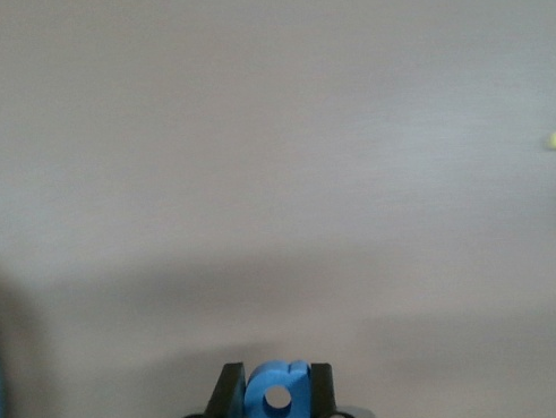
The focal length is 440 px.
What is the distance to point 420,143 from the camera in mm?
223

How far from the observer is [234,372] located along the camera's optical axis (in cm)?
15.0

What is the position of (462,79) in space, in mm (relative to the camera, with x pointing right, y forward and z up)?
(95, 221, 66)

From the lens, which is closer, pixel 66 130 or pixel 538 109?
pixel 538 109

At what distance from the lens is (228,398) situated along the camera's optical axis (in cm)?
13.2

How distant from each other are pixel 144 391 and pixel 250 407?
119mm

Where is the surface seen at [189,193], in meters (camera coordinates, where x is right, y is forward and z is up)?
(-0.046, 0.235, 0.008)

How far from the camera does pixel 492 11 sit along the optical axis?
21.9cm

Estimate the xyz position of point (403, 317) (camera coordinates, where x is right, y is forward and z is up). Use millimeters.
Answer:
(66, 223, -57)

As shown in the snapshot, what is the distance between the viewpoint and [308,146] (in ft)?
0.749

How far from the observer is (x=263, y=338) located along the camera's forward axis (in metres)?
0.231

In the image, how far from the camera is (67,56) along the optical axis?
241 millimetres

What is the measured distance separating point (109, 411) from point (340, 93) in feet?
0.692

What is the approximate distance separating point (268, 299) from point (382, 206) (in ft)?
0.251

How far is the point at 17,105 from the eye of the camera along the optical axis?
0.799 feet

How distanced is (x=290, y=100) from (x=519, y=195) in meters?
0.128

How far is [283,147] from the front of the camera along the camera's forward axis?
23.0cm

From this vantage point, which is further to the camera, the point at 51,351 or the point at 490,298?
the point at 51,351

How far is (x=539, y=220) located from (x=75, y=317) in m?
0.251

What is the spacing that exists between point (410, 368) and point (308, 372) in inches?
4.00
